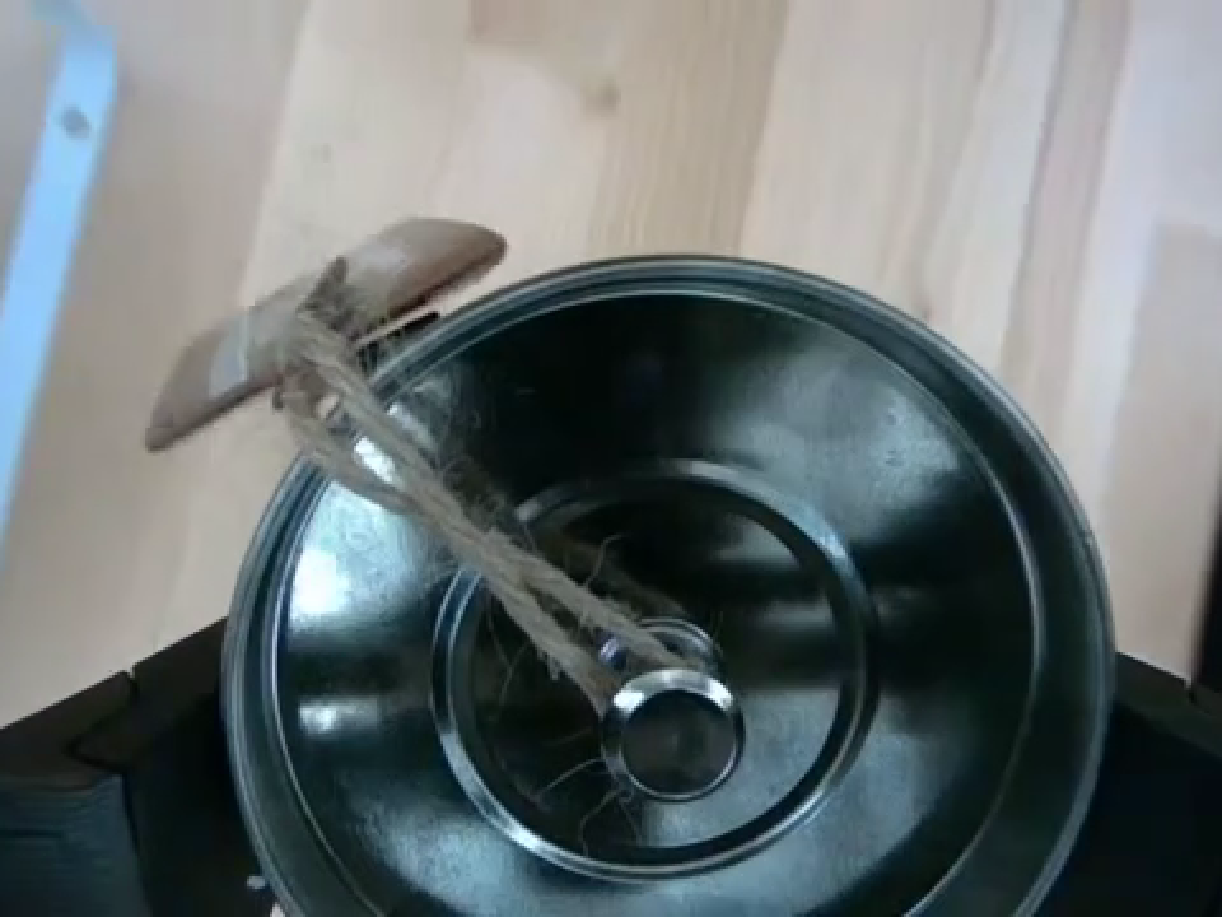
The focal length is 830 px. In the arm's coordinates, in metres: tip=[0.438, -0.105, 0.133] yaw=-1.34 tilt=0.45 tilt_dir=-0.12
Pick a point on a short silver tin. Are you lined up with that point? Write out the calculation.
Short silver tin: pixel (668, 587)
Going straight down, the gripper lands at: (622, 610)
Offset right in the image ≈ -0.001 m
Offset up in the image ≈ 0.004 m
Image right, in the arm's axes = (cos(yaw), sin(yaw)) = (cos(-1.34), sin(-1.34)) = (0.229, -0.973)
Image up, in the arm's axes = (-sin(yaw), cos(yaw)) = (0.973, 0.229)
Move = offset right × image right + offset up × image up = -0.001 × (0.229, -0.973) + 0.004 × (0.973, 0.229) = (0.004, 0.002) m
Target = tip + move = (0.438, -0.105) + (0.004, 0.002) = (0.442, -0.103) m
Length of the move = √(0.004² + 0.002²) = 0.004 m
Lined up (within 0.02 m)? 0.004 < 0.02, so yes
